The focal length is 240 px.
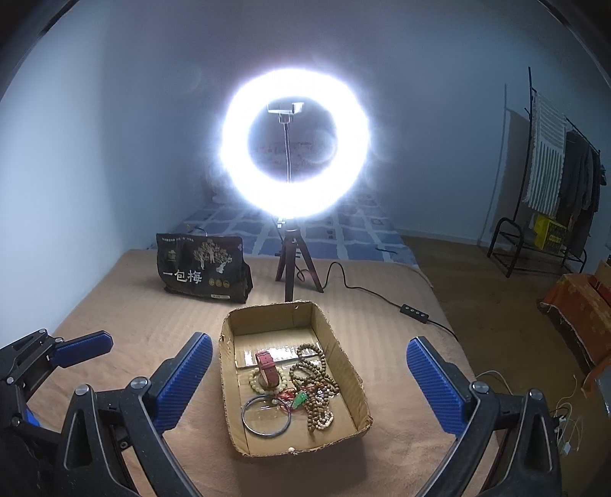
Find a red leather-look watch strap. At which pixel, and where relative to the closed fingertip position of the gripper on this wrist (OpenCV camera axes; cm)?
(266, 368), offset (-5.8, 10.7, 17.7)

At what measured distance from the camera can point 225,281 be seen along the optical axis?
48.9 centimetres

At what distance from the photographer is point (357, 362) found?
0.388 metres

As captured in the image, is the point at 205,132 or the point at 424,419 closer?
the point at 424,419

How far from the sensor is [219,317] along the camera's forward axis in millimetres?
468

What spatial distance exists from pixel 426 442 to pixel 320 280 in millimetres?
457

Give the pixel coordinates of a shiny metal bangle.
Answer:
[266, 417]

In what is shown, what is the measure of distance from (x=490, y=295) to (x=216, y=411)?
1.519m

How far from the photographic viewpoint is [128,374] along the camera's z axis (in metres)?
0.305

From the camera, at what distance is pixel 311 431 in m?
0.265

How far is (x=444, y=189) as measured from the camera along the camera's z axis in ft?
5.140

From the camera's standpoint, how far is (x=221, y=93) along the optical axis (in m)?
1.094

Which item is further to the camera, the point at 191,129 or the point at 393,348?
the point at 191,129

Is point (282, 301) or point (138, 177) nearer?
point (282, 301)

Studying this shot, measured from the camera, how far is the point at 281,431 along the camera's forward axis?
0.864 feet

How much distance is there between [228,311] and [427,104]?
1809mm

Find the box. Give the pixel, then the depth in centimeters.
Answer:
(343, 359), 33.2 centimeters

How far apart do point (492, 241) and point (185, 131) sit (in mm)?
2233

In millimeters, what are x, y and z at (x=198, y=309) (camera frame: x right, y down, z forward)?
(-245, 98, 481)

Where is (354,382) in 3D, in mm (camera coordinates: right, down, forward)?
(66, 163, 296)
